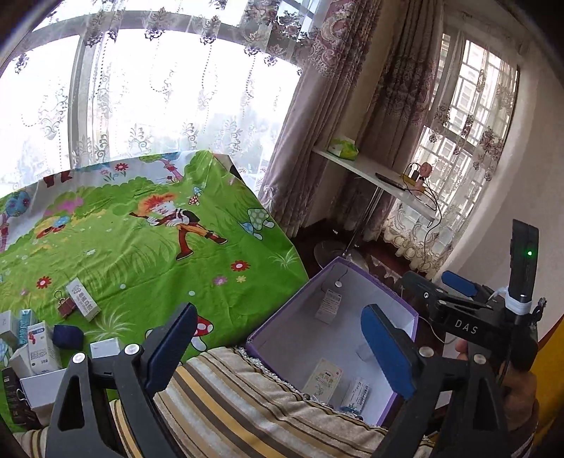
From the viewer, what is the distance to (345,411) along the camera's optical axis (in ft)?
0.96

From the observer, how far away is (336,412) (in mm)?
169

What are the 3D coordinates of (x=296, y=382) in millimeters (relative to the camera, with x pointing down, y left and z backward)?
(244, -32, -327)

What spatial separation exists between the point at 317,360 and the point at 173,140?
0.81 m

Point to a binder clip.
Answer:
[65,305]

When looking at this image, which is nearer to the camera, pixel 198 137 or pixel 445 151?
pixel 198 137

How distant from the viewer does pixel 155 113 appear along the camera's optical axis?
21.90 inches

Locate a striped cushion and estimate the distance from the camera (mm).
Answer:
[247, 397], 163 mm

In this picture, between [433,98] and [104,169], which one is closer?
[104,169]

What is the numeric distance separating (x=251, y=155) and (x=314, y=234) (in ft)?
2.92

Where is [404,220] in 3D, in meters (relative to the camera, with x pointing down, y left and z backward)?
(-0.182, -1.000, -1.500)

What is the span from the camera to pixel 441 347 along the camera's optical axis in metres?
0.98

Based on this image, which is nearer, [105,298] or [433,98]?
[105,298]

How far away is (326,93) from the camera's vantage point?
2.630 feet

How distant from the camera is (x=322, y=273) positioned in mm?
440

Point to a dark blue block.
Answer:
(68, 335)

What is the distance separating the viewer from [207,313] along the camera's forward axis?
11.94 inches

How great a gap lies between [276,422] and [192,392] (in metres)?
0.08

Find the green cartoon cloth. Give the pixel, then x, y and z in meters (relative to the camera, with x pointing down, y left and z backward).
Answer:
[148, 254], at (0.020, 0.241, -0.354)

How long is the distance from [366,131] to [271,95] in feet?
2.78

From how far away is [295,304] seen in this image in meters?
0.39
